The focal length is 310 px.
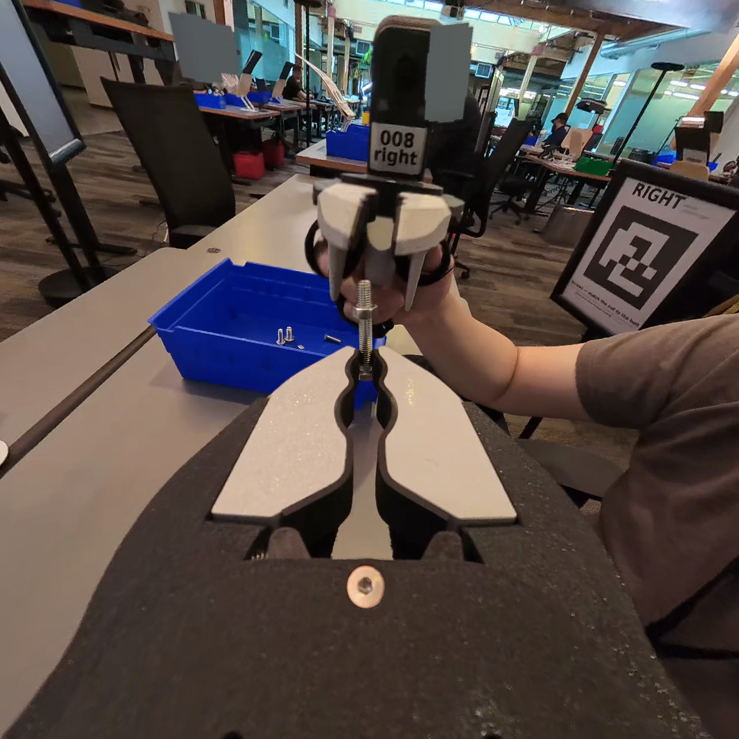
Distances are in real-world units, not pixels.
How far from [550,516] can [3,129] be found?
2.155 metres

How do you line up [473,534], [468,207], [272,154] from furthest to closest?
[272,154], [468,207], [473,534]

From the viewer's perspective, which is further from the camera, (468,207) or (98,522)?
(468,207)

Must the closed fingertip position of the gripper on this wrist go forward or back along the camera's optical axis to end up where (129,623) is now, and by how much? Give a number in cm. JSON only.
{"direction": "back", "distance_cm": 9.6}

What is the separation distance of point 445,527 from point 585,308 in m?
0.853

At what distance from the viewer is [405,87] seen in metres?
0.198

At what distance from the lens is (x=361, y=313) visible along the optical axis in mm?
125

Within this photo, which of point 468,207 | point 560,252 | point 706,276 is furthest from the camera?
point 560,252

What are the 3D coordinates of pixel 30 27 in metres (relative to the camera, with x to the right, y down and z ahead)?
(-0.709, -0.714, 0.648)

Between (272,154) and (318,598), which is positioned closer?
(318,598)

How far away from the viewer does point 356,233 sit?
0.130 m

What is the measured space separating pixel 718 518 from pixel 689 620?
3.49 inches

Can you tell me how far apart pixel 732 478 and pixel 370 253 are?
0.349 meters

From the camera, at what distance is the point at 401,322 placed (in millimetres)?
316

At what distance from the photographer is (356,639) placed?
4.4cm

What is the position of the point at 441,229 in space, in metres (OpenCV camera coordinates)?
(0.035, -0.069, 0.152)

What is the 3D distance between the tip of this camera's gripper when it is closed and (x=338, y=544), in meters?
0.254

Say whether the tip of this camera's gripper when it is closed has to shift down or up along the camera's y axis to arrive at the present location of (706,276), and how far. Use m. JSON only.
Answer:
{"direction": "up", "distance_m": 0.148}

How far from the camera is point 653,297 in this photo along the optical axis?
1.962 ft

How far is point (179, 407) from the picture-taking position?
411mm

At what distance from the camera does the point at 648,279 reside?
0.601 m

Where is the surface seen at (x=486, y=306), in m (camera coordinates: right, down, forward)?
(0.869, -0.467, 2.299)

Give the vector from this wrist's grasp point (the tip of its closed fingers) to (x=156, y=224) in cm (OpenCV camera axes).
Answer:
(-180.2, -122.1, 247.9)

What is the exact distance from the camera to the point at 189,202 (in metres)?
1.211

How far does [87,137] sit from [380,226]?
6.671m

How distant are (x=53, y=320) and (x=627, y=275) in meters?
1.058

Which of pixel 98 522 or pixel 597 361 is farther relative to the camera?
pixel 597 361
